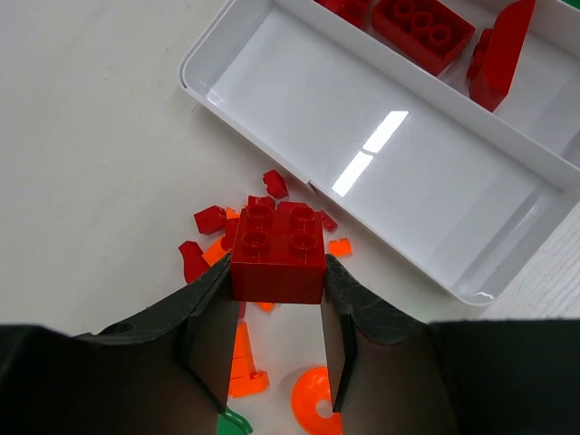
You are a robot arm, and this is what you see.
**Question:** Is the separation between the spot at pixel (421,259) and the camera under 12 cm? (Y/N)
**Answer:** N

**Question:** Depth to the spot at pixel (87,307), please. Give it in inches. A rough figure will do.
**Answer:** 12 in.

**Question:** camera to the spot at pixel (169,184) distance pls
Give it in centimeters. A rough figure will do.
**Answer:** Close to 30 cm.

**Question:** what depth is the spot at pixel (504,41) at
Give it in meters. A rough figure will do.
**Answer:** I'd estimate 0.22 m.

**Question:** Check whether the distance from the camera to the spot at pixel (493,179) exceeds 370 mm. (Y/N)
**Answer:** N

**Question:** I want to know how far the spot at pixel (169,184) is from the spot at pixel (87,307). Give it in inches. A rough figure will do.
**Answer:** Around 5 in, point to point.

